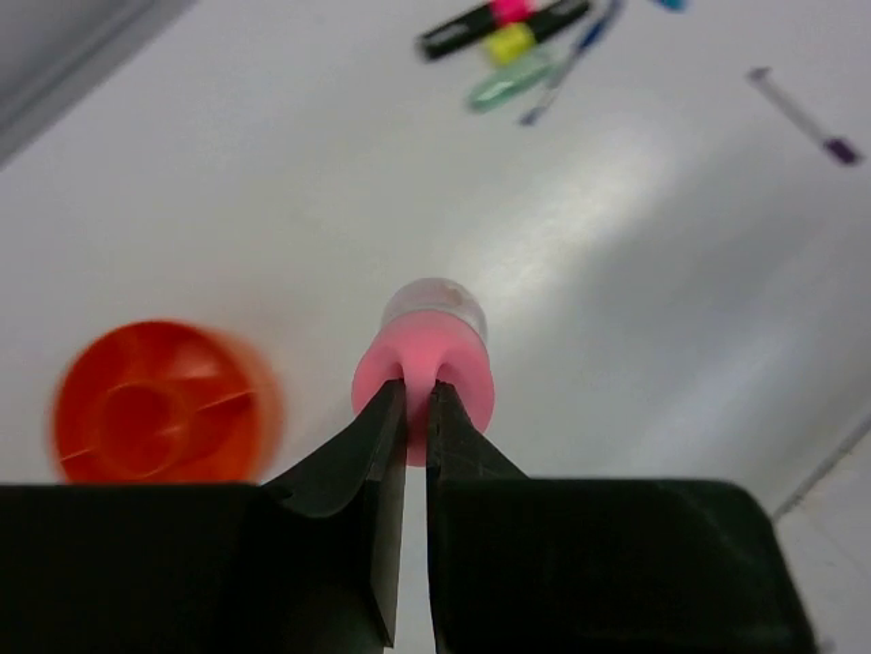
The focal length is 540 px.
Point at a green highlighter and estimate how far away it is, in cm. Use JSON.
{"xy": [534, 67], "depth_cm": 47.6}
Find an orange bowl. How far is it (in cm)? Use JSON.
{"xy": [165, 402], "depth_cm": 37.0}
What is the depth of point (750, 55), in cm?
49.2
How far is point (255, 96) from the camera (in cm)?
48.4
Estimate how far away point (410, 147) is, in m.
0.48
